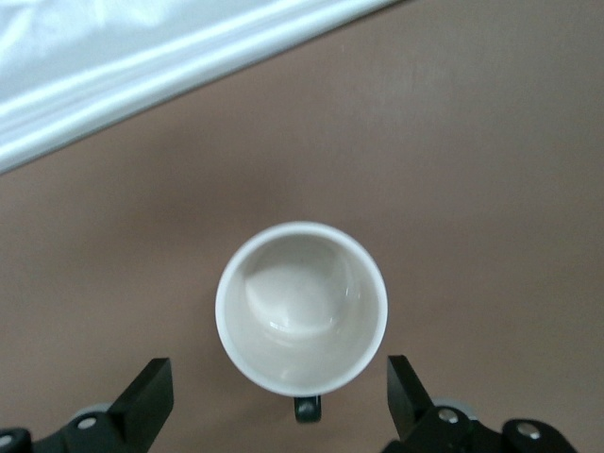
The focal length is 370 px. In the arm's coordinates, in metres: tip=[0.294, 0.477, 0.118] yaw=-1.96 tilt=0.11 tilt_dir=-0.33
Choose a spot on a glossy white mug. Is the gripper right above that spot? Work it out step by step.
Glossy white mug: at (302, 306)
Spot straight below the gripper: (290, 304)
Offset right in the image ≈ 0.010 m
Offset up in the image ≈ -0.003 m
Image right, in the arm's axes = (cos(yaw), sin(yaw)) = (cos(-1.96), sin(-1.96)) = (-0.379, -0.925)
Image up, in the arm's axes = (-sin(yaw), cos(yaw)) = (0.925, -0.379)
Move = offset right × image right + offset up × image up = 0.010 × (-0.379, -0.925) + (-0.003) × (0.925, -0.379) = (-0.007, -0.008) m
Target = tip + move = (0.294, 0.477) + (-0.007, -0.008) = (0.287, 0.469) m
Distance to move = √((-0.007)² + (-0.008)²) = 0.011 m
Lined up (within 0.02 m)? 0.011 < 0.02, so yes
